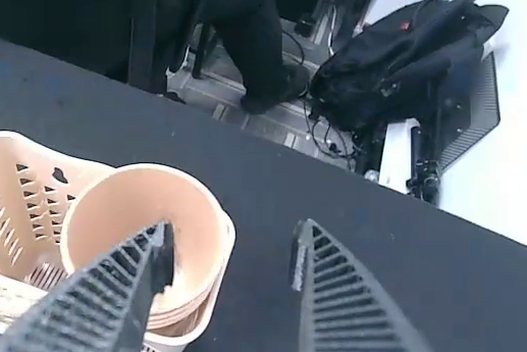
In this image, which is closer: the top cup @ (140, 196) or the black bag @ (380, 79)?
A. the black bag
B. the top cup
B
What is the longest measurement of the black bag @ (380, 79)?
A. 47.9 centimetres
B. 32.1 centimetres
A
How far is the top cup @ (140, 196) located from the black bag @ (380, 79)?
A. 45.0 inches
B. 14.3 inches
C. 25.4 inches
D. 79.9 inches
A
